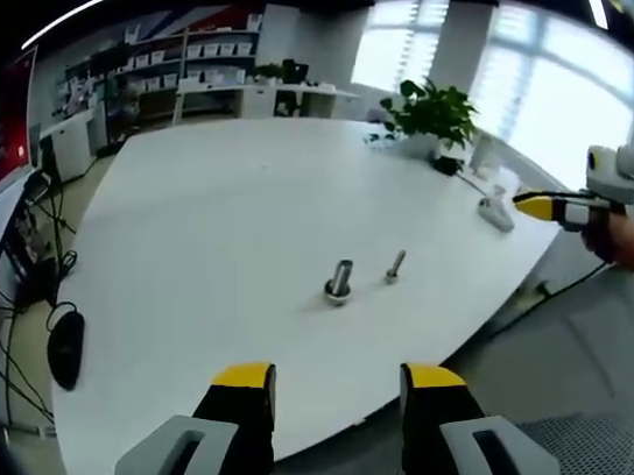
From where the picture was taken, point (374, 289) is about 35.3 cm away.
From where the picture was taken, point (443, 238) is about 49.7 cm away.
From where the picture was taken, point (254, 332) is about 27.4 cm away.
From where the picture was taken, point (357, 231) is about 46.0 cm away.
